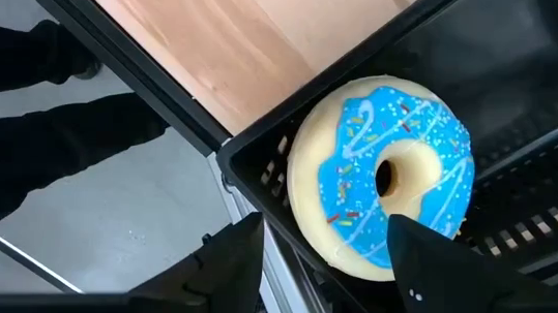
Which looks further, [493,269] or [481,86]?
[481,86]

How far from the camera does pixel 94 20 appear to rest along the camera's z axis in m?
0.166

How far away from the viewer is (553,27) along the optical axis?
154 mm

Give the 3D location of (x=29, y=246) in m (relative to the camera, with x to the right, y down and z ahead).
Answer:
(-1.103, 0.400, 1.512)

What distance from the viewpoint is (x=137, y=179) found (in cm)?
127.4

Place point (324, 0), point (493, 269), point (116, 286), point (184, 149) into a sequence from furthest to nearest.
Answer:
point (116, 286) → point (184, 149) → point (324, 0) → point (493, 269)

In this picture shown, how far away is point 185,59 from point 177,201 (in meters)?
1.210

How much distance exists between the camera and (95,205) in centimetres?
135.3

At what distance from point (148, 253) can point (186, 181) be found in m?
0.448

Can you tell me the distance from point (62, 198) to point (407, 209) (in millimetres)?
1525

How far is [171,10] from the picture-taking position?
0.160 metres

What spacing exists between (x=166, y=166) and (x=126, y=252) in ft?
1.686

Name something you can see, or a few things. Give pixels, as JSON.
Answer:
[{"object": "blue-iced donut", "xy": [384, 179]}, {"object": "black wire basket", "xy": [544, 96]}]

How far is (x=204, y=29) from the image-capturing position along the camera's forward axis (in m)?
0.162

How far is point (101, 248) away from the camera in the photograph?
1.472 m

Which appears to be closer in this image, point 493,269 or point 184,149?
point 493,269

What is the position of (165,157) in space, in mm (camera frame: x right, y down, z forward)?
(-404, 4, 1215)

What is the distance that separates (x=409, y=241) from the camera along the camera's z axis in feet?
0.279
